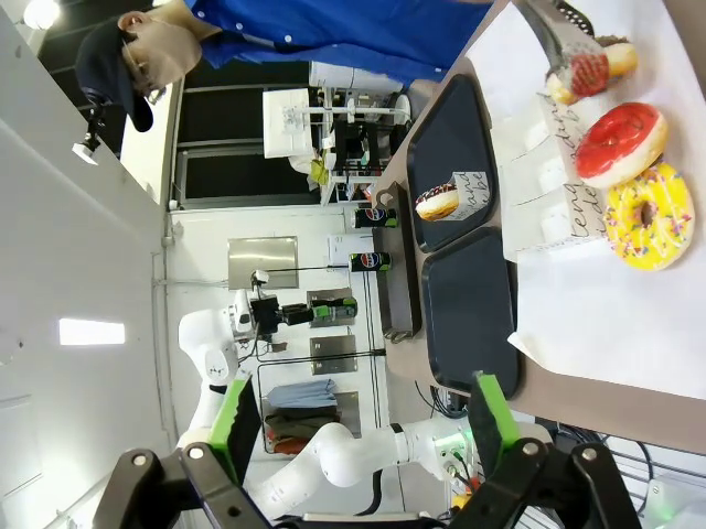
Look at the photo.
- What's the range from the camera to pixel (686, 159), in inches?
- Approximately 9.3in.
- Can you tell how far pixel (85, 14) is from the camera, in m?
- Approximately 2.890m.
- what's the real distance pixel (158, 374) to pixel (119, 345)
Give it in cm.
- Approximately 66.1cm.
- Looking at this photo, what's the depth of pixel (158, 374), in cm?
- Approximately 321.0cm.
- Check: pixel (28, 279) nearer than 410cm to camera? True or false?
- True.
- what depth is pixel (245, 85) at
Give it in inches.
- Approximately 148.5in.
